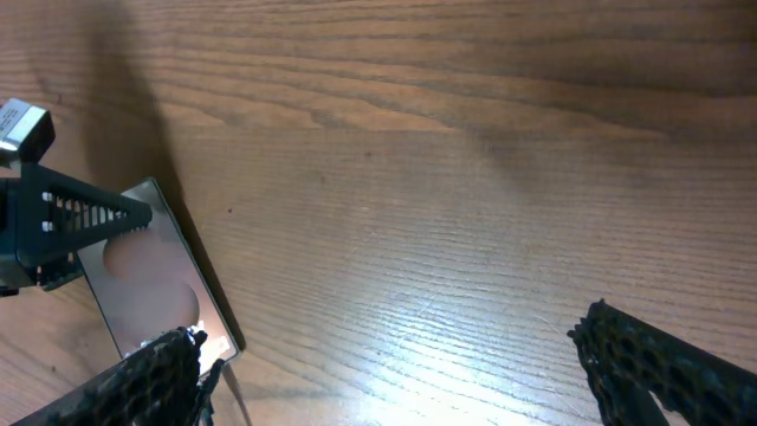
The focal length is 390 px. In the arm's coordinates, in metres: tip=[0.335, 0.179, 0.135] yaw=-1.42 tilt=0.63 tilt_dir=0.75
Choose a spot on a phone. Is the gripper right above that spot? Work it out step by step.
Phone: pixel (148, 285)
Spot straight below the gripper: (468, 289)
Error right in the image ≈ -0.243 m
Error up in the image ≈ -0.008 m
Image right, in the arm's axes = (cos(yaw), sin(yaw)) = (cos(-1.42), sin(-1.42)) = (0.150, -0.989)
Image up, in the arm's axes = (-sin(yaw), cos(yaw)) = (0.989, 0.150)
Move = error right × image right + error up × image up = -0.243 × (0.150, -0.989) + (-0.008) × (0.989, 0.150) = (-0.044, 0.239) m
Target = tip + move = (0.335, 0.179) + (-0.044, 0.239) = (0.291, 0.418) m
Distance to move = √((-0.044)² + 0.239²) = 0.243 m
Lined up (within 0.02 m)? 0.243 ≥ 0.02, so no
